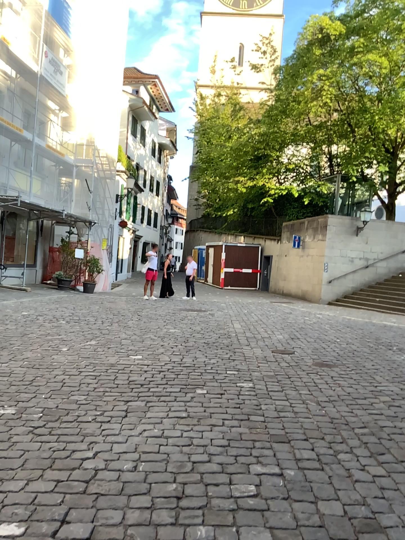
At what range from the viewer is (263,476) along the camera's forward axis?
2.67 m

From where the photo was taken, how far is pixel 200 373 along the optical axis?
497cm

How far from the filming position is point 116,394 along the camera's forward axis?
4.14 m

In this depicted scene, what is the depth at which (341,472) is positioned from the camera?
279 cm

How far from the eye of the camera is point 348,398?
4336mm

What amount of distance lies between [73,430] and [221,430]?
1.08 meters

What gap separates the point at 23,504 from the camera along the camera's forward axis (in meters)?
2.28

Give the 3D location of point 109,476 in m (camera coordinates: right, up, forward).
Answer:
(-0.53, -1.22, 2.58)

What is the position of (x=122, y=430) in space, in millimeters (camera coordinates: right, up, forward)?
(-579, -1214, 3279)

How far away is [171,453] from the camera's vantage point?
292 centimetres

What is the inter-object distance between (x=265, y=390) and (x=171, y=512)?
7.74 ft

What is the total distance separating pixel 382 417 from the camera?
3848 mm

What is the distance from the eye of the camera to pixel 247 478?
263 centimetres

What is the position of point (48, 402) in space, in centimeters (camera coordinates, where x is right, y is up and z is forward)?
(-130, -118, 382)
